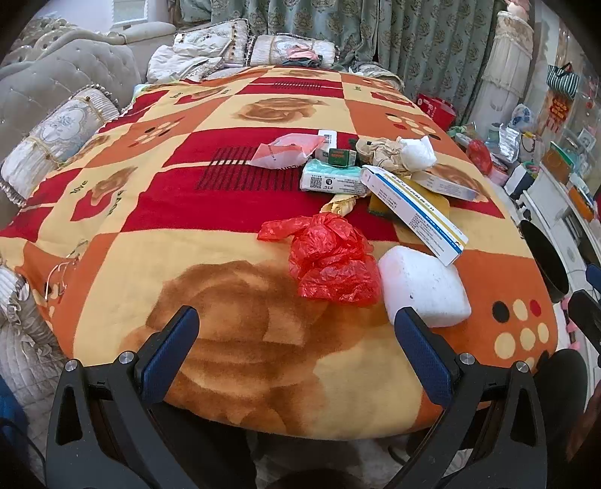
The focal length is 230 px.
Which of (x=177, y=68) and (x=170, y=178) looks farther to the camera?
(x=177, y=68)

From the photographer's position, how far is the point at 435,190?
240mm

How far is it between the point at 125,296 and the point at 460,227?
400 millimetres

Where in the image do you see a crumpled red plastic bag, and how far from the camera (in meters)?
(332, 258), 0.156 meters

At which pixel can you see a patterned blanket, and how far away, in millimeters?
(225, 211), 241 millimeters

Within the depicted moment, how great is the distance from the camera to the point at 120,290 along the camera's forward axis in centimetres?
17.1

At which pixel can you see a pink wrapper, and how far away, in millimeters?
(287, 151), 257 millimeters

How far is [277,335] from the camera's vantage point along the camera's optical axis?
6.50 inches

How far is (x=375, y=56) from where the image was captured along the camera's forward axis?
55.58 inches

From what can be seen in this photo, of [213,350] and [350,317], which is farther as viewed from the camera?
[350,317]

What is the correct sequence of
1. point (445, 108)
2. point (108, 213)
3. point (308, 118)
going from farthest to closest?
point (445, 108) → point (308, 118) → point (108, 213)

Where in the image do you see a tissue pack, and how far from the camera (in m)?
(332, 181), 0.239 m

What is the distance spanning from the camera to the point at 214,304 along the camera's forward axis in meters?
0.17

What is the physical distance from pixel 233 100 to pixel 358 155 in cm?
39.5

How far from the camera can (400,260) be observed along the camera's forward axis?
154 millimetres

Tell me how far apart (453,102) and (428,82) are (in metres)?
0.37

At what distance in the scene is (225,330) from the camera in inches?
6.44

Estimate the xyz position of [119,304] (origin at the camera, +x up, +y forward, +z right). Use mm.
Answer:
(-54, 163, -164)

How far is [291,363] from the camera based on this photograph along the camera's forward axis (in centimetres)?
15.2

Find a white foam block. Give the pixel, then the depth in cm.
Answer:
[423,286], 14.4 cm

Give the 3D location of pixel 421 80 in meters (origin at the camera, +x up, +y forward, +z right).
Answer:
(1.601, 1.569, 1.206)

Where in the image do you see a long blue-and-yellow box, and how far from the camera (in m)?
(413, 211), 0.185 m

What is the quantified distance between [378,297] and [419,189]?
0.567ft
